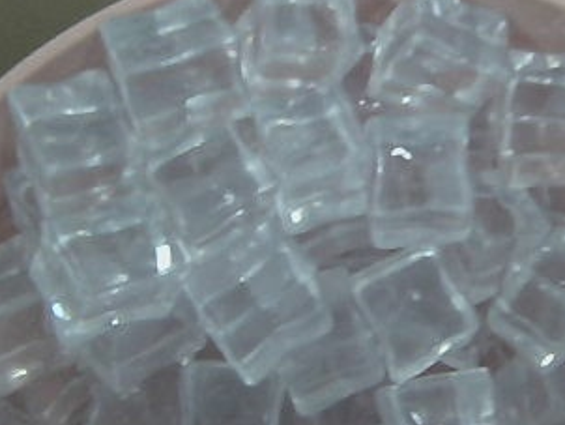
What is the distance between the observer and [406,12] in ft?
0.60

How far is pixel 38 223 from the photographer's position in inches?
7.40

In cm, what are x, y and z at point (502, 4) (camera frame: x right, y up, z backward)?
(4.7, 4.4, -18.0)

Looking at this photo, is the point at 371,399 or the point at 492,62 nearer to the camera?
the point at 492,62

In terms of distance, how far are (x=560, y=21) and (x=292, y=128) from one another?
0.06m

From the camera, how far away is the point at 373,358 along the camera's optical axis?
0.20m

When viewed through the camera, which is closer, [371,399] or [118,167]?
[118,167]

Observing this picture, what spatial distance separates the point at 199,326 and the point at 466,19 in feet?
0.28

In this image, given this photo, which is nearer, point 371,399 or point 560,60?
point 560,60

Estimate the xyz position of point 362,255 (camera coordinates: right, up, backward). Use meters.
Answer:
(0.018, -0.010, -0.193)

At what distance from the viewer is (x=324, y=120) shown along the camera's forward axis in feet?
0.60

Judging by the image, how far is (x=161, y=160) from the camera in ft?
0.59

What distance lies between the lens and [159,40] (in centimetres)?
17.9

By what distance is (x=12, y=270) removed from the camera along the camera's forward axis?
192mm

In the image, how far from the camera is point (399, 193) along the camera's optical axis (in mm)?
185

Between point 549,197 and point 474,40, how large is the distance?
0.133 ft

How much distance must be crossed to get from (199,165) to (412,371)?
0.07 m

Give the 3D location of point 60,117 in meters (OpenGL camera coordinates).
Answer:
(-0.044, 0.019, -0.178)

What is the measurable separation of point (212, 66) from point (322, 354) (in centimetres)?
6.9

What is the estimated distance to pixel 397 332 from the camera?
0.20m
